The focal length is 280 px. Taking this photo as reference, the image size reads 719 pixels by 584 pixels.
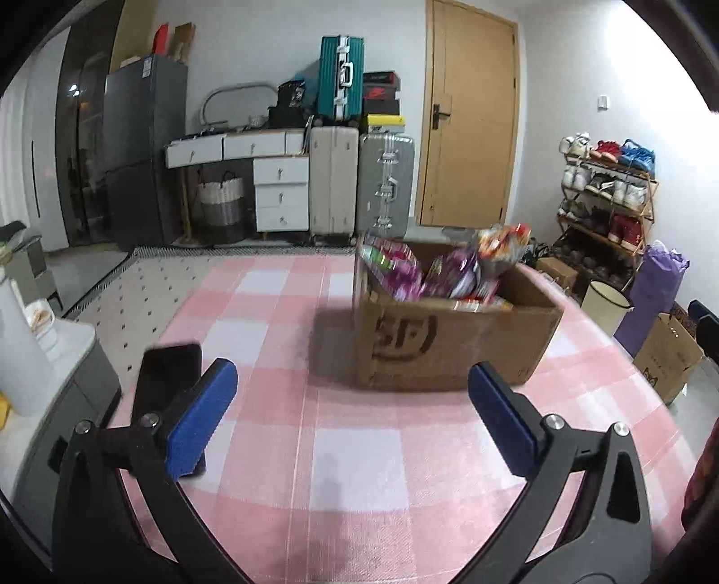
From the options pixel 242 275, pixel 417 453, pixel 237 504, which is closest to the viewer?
pixel 237 504

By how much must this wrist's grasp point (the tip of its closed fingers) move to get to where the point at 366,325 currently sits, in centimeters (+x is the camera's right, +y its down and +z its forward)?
(1.3, -0.4, 13.4)

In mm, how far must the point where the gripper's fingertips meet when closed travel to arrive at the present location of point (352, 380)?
216

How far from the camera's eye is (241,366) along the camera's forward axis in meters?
0.340

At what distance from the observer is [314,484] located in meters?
0.212

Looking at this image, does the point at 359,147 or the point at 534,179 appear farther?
the point at 534,179

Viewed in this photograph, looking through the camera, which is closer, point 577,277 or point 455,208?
point 577,277

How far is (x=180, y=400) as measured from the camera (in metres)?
0.072

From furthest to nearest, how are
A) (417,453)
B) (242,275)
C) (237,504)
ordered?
(242,275), (417,453), (237,504)

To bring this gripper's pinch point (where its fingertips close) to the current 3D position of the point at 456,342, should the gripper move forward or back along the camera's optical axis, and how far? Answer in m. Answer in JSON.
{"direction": "forward", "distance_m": 0.133}

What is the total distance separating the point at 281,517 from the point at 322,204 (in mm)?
1933

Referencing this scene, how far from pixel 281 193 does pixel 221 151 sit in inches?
22.42

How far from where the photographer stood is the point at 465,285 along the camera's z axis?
326 mm

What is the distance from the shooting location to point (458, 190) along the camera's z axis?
2.404 metres

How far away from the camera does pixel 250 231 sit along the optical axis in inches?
84.11

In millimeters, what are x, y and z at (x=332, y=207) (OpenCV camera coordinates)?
(-146, -605, 1932)

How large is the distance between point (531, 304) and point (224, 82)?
2698 mm

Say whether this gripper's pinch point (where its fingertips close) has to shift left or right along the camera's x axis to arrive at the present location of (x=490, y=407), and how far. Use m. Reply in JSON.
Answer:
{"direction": "right", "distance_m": 0.049}

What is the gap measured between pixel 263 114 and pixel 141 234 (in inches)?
57.61

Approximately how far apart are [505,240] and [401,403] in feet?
0.796

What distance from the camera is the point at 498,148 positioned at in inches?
86.26

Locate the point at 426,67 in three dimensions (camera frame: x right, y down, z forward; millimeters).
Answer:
(659, -2009, 1820)

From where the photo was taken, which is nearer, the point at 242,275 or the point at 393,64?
the point at 242,275

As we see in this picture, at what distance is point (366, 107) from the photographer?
1749mm

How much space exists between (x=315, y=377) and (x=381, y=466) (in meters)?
0.141

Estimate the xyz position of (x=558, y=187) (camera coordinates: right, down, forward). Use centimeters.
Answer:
(198.1, -100.9, 200.3)

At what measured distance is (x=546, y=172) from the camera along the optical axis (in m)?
2.137
